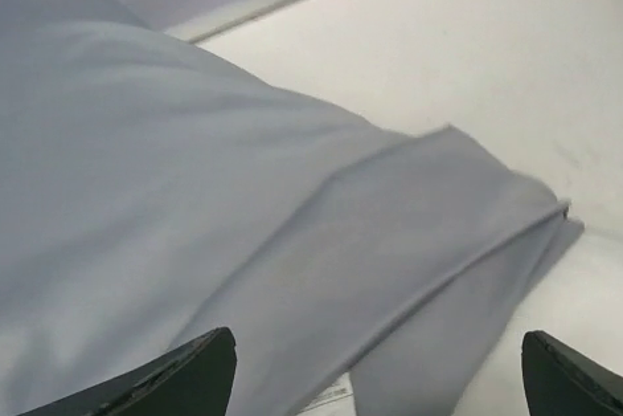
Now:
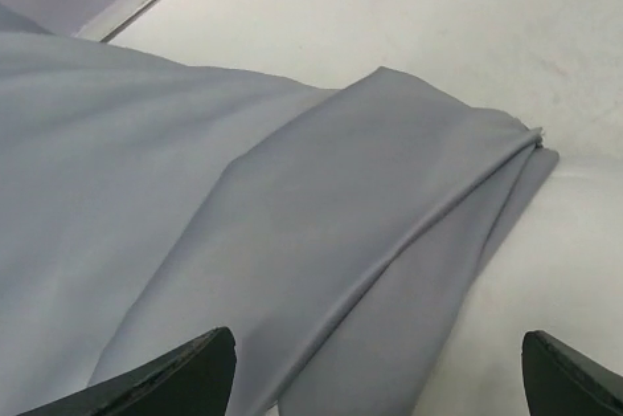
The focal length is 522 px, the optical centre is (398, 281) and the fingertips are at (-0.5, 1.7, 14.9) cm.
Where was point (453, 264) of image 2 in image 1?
[507, 289]
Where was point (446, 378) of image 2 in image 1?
[489, 377]
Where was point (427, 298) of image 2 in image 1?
[486, 311]
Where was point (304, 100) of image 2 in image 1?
[386, 138]
